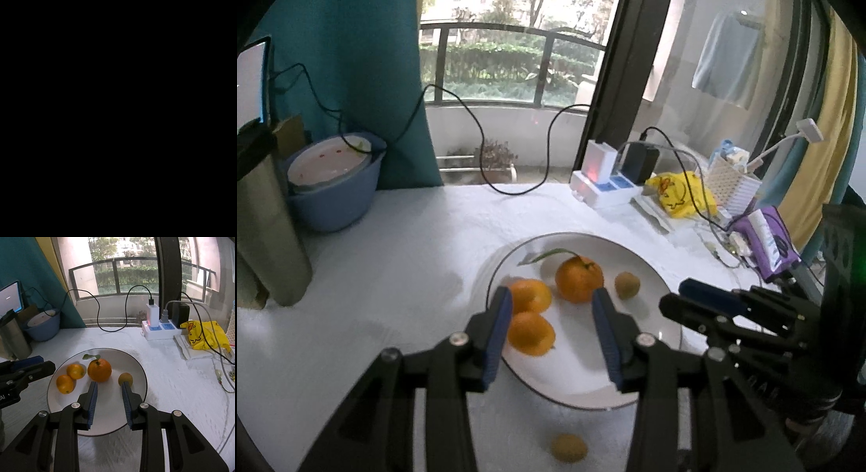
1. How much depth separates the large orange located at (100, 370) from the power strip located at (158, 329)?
approximately 9.3 cm
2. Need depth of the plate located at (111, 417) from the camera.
approximately 15.0 cm
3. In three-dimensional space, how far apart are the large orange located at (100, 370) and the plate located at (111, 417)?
approximately 8.2 cm
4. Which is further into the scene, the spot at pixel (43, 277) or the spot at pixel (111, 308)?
the spot at pixel (111, 308)
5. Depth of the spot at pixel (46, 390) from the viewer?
approximately 19.8 cm
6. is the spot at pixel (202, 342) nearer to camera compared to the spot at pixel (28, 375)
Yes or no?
no
